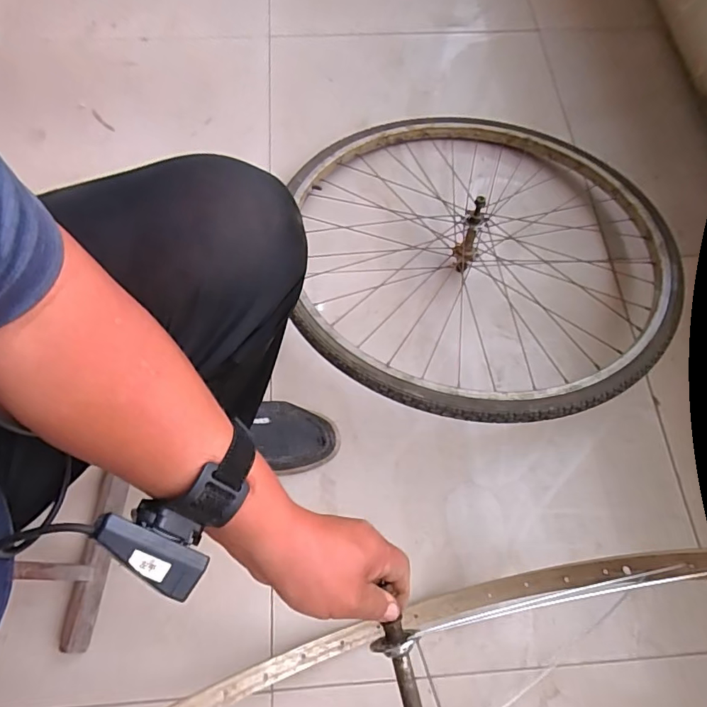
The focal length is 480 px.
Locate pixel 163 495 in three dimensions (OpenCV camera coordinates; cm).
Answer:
(-11.5, 8.6, 29.3)

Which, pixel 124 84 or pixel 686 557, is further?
pixel 124 84

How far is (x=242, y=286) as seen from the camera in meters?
0.323

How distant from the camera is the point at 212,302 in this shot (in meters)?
0.319

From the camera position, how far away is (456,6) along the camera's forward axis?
1006 mm

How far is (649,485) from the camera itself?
69.8 centimetres

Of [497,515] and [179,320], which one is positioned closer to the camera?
[179,320]

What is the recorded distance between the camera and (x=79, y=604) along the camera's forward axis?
614mm

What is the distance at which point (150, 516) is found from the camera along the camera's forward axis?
29.8 centimetres

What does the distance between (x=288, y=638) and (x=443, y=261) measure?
57.7 centimetres

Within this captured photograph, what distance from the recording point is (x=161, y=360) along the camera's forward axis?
287mm

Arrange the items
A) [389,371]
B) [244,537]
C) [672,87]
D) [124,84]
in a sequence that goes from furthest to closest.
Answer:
1. [124,84]
2. [672,87]
3. [389,371]
4. [244,537]

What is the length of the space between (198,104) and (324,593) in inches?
38.63

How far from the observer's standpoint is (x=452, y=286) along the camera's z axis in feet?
2.500

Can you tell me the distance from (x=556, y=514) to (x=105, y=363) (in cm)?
63.6

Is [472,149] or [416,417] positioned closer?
[416,417]

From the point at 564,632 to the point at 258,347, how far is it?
54.9 centimetres

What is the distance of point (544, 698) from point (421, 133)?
34.88 inches

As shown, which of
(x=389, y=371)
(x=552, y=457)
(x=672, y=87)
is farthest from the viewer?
(x=672, y=87)

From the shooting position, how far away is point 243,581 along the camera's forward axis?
639mm

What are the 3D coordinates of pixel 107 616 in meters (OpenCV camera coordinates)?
(-0.321, 0.343, 0.630)

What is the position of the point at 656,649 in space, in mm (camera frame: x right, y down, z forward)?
(389, 380, 623)

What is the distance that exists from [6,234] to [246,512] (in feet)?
0.650
